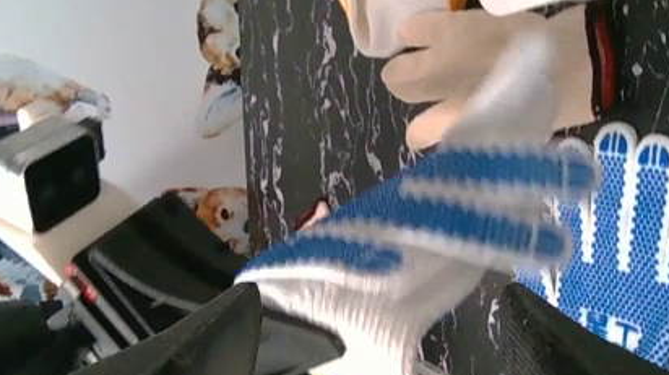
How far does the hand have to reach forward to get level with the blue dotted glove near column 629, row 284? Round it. 14 cm
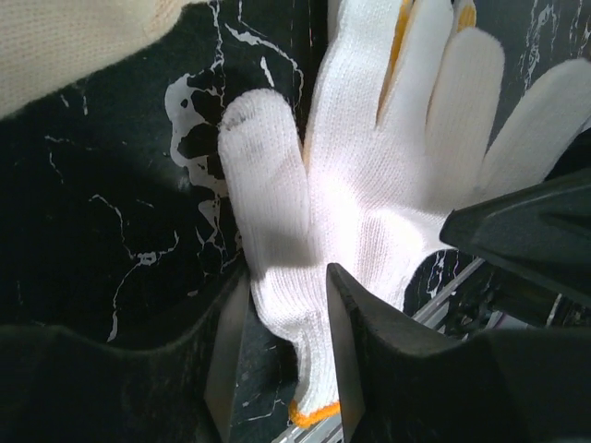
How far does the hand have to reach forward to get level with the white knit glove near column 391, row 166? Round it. 5 cm
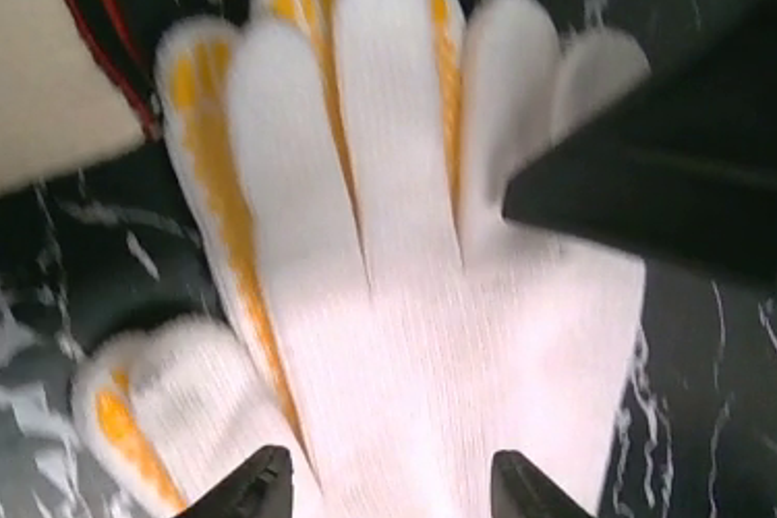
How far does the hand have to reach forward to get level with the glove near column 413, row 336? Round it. 6 cm
